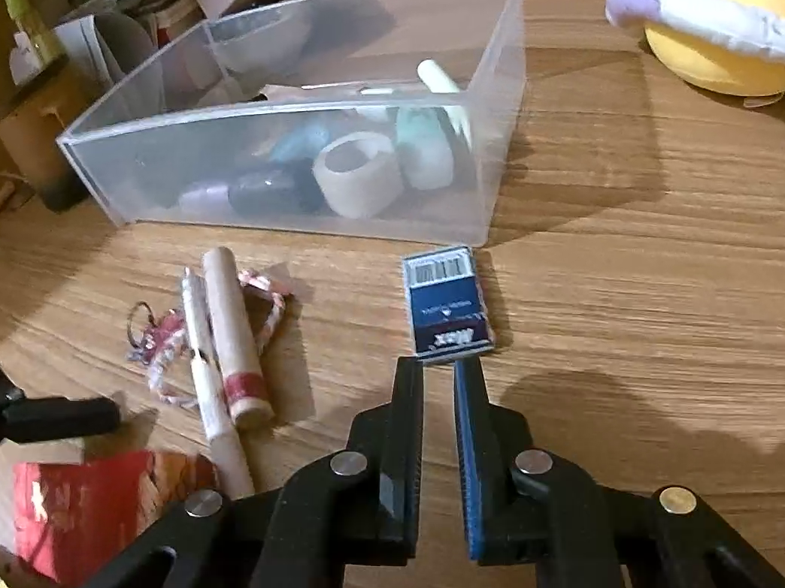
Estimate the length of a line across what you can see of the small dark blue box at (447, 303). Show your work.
Actual span ≈ 2.8 cm
Endpoints: (408, 310), (482, 297)
Span in the image = sqrt((482 - 408)^2 + (310 - 297)^2) = 75 px
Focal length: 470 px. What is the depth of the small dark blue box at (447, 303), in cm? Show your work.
Distance = focal length * actual span / span in the image = 470 * 2.8 / 75 = 17.5 cm
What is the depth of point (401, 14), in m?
0.270
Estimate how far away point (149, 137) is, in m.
0.189
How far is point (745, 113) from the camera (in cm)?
22.7
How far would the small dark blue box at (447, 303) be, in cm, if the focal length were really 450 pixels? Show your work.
Distance = focal length * actual span / span in the image = 450 * 2.8 / 75 = 16.8 cm
